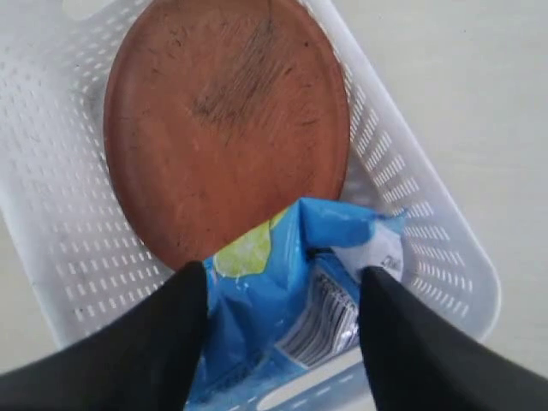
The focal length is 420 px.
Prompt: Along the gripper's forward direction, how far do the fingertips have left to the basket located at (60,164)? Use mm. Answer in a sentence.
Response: The axial distance from the jaws to the basket located at (60,164) is 94 millimetres.

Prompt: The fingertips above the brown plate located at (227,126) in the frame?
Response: No.

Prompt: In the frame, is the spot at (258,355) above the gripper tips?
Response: No.

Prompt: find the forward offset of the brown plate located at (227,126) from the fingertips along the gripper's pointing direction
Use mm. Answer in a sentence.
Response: Projected onto the approach axis, the distance from the fingertips to the brown plate located at (227,126) comes to 107 millimetres.

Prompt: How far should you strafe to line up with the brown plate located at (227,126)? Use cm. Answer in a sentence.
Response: Centering the tool tip on the brown plate located at (227,126) calls for a sideways translation of 2.4 centimetres to the left.

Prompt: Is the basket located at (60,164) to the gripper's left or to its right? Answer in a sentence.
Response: From the hand's current position, the basket located at (60,164) is to the left.

